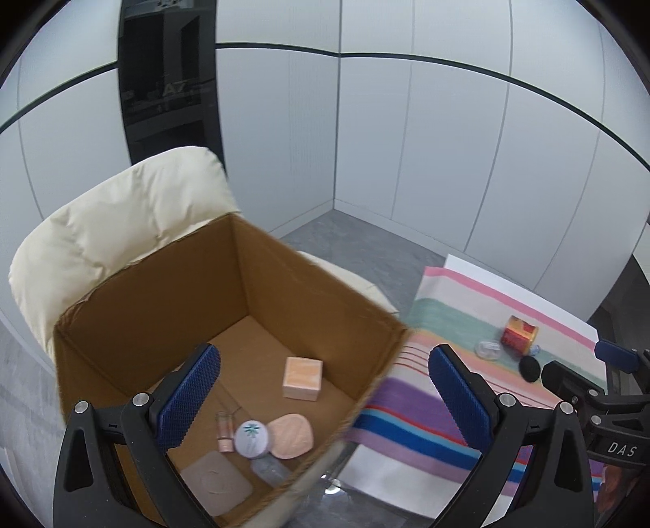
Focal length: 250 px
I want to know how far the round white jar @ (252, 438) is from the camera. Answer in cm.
27.1 centimeters
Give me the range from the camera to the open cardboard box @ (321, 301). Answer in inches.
10.9 inches
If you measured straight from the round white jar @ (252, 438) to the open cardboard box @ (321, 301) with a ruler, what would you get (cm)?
20.9 centimeters
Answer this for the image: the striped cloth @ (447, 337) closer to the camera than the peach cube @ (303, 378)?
no
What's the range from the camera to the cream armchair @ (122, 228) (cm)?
34.1 centimeters
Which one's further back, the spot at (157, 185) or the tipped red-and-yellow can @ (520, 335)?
the spot at (157, 185)
